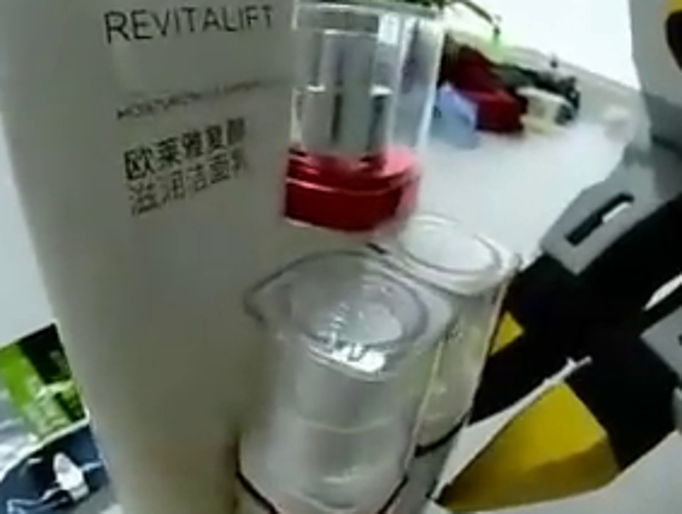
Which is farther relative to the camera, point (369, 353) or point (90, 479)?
point (90, 479)

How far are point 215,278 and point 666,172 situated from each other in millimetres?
141

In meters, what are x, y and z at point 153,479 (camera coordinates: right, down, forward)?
(-0.035, 0.040, 0.084)

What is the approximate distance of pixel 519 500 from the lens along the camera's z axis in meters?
0.108

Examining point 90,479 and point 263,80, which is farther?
point 90,479

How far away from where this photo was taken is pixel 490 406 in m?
0.147

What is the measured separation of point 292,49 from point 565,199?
23.16 inches

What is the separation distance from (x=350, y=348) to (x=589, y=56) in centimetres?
220.0

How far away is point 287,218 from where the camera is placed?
0.101 meters

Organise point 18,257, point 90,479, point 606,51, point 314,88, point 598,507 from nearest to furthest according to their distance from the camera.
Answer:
1. point 314,88
2. point 90,479
3. point 598,507
4. point 18,257
5. point 606,51

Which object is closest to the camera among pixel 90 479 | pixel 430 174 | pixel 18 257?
pixel 90 479

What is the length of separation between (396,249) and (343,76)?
0.119 feet

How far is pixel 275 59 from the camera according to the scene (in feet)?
0.249

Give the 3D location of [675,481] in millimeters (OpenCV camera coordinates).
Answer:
(181, 102, 209)

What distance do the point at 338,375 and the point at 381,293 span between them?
0.059 feet

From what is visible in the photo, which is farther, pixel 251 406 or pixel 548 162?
pixel 548 162

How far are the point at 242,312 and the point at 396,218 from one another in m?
0.042

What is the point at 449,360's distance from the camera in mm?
96

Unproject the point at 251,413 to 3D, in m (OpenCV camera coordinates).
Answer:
(-0.016, 0.028, 0.088)

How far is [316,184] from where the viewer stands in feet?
0.337

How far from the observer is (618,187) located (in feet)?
0.487

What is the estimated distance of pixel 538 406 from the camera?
11.6 cm

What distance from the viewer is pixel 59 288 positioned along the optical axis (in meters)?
0.062
